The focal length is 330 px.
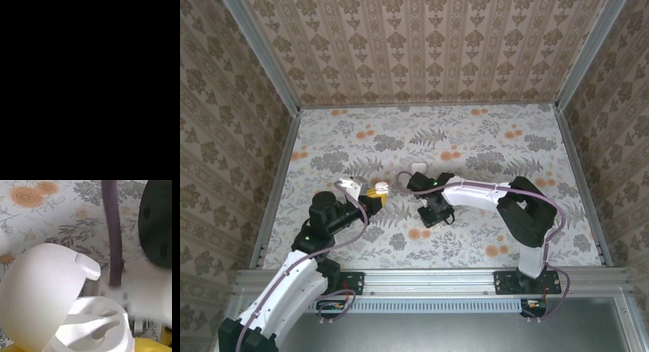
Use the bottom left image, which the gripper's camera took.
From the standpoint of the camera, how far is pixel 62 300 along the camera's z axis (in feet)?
0.223

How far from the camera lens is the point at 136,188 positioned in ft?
1.781

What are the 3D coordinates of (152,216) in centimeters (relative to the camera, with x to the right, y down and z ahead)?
(3.3, -2.5, 16.6)

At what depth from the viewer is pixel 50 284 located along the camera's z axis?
0.068m

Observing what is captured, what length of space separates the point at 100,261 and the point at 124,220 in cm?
10.0

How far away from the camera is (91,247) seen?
413mm

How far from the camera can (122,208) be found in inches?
19.35

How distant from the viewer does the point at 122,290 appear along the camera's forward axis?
220mm

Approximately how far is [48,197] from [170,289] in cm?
28.2

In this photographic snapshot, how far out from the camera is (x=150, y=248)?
0.541ft

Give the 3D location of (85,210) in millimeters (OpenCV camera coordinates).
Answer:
(-1, -78, 461)

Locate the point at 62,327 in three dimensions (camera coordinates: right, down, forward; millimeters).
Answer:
(-5, 13, 74)

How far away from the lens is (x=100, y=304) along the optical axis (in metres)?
0.085

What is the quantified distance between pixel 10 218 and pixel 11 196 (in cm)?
4.5

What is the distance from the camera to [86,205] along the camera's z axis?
472 millimetres
